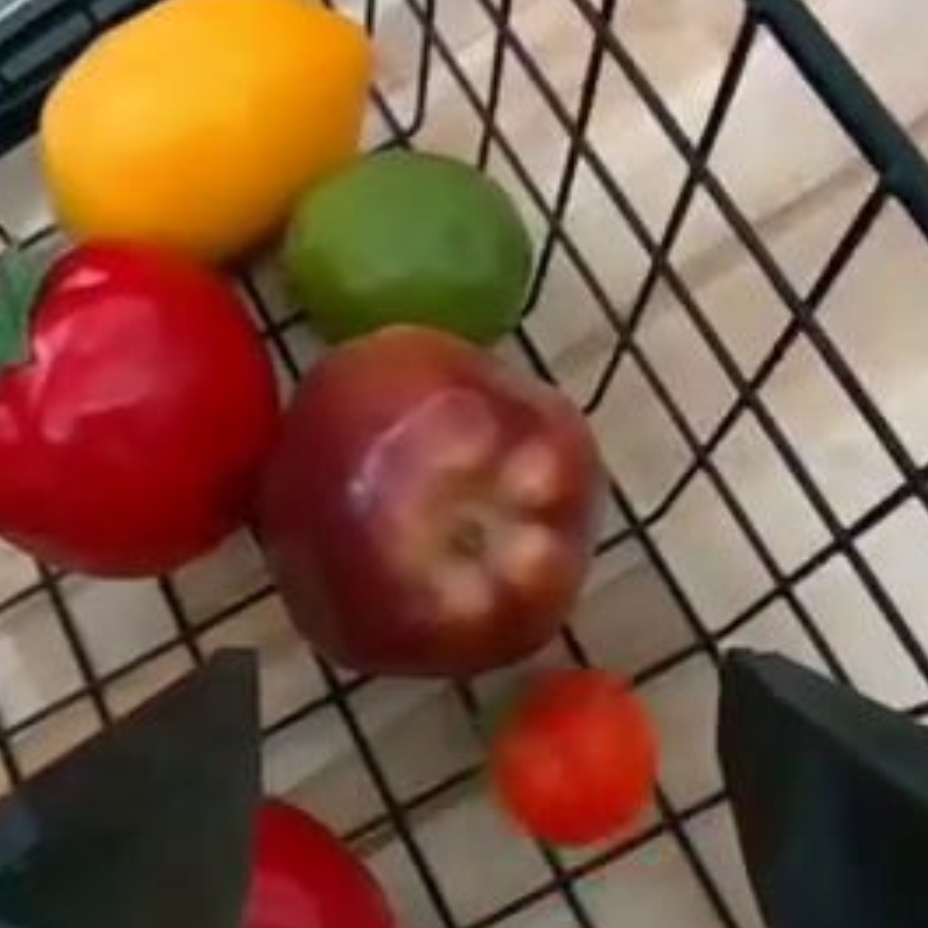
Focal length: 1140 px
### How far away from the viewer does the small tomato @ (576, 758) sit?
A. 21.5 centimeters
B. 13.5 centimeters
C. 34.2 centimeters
A. 21.5 centimeters

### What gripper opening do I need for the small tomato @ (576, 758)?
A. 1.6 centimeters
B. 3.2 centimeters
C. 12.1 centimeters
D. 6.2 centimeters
B. 3.2 centimeters

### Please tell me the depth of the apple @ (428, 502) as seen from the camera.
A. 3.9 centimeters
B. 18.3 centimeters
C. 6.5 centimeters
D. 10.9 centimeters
B. 18.3 centimeters

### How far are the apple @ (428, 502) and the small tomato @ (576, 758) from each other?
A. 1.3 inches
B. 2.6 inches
B. 2.6 inches

